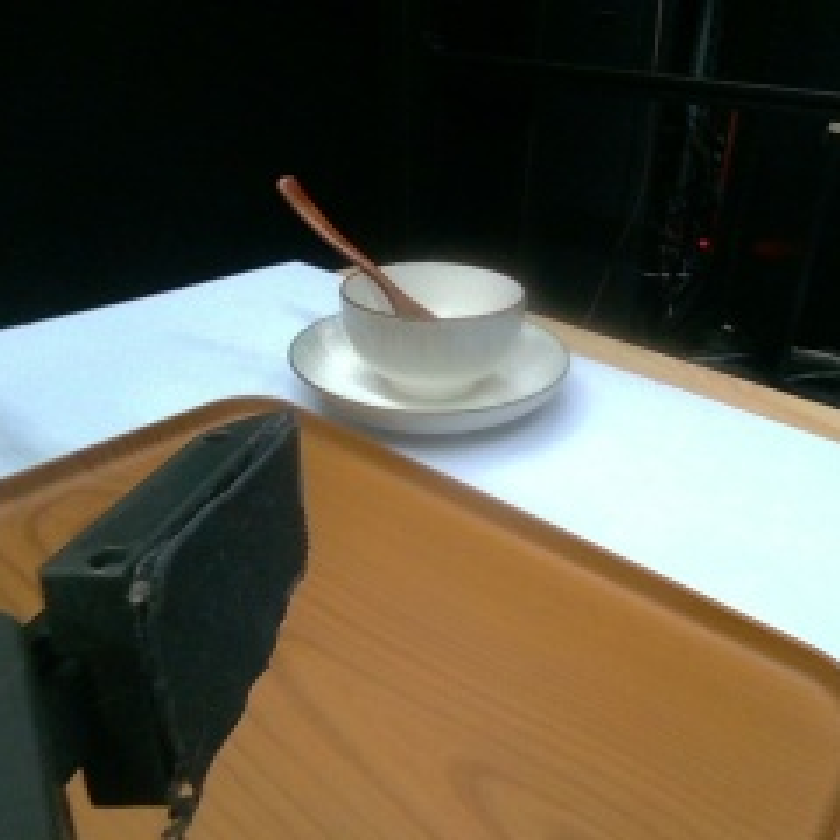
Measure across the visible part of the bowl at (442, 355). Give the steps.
True size ≈ 10.0 cm
Edges: (348, 330), (519, 330)
Apparent size = 519 - 348 = 171 px
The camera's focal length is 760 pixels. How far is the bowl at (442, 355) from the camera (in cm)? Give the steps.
Depth = focal length * true size / apparent size = 760 * 10.0 / 171 = 44.4 cm
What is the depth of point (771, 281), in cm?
211.7
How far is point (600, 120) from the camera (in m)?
1.547
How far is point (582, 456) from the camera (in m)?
0.444
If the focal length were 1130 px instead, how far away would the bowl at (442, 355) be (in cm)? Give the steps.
Depth = focal length * true size / apparent size = 1130 * 10.0 / 171 = 66.1 cm
